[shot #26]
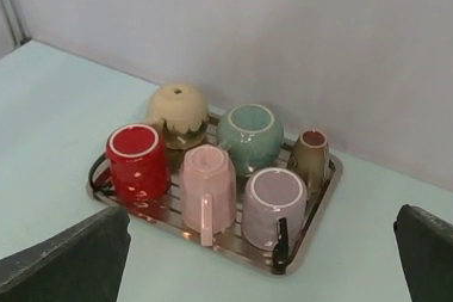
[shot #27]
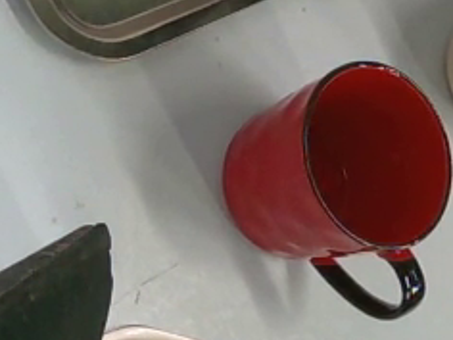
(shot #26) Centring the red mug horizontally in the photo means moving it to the right.
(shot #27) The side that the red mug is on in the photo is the right.
